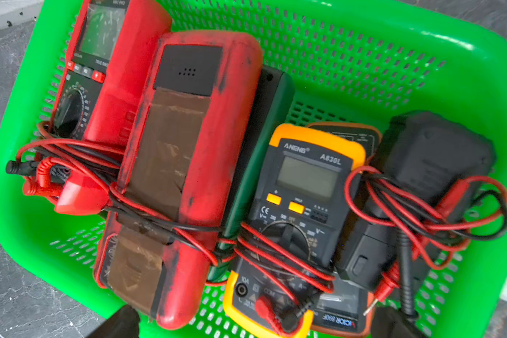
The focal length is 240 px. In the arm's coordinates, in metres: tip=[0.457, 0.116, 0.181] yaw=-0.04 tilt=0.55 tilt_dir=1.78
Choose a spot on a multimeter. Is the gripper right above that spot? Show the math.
Multimeter: pixel (299, 211)
Where the gripper would land: (277, 268)
Gap right in the picture ~ 0.014 m
Gap up in the picture ~ 0.034 m
Picture right, in the arm's axes = (cos(yaw), sin(yaw)) = (cos(-0.04), sin(-0.04)) = (0.999, -0.040)
Picture up, in the arm's axes = (-sin(yaw), cos(yaw)) = (0.040, 0.999)
Move = gap right * picture right + gap up * picture up = 0.014 * (0.999, -0.040) + 0.034 * (0.040, 0.999) = (0.015, 0.033) m
Goal = tip + move = (0.457, 0.116) + (0.015, 0.033) = (0.472, 0.149) m
Length of the move = sqrt(0.015**2 + 0.033**2) = 0.036 m
Lined up (within 0.02 m)? 0.036 >= 0.02, so no
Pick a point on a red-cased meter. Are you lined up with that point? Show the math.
Red-cased meter: pixel (122, 25)
Where the gripper would land: (277, 268)
Gap right in the picture ~ -0.114 m
Gap up in the picture ~ 0.159 m
Picture right, in the arm's axes = (cos(yaw), sin(yaw)) = (cos(-0.04), sin(-0.04)) = (0.999, -0.040)
Picture up, in the arm's axes = (-sin(yaw), cos(yaw)) = (0.040, 0.999)
Move = gap right * picture right + gap up * picture up = -0.114 * (0.999, -0.040) + 0.159 * (0.040, 0.999) = (-0.108, 0.163) m
Goal = tip + move = (0.457, 0.116) + (-0.108, 0.163) = (0.349, 0.279) m
Length of the move = sqrt((-0.108)**2 + 0.163**2) = 0.196 m
Lined up (within 0.02 m)? 0.196 >= 0.02, so no
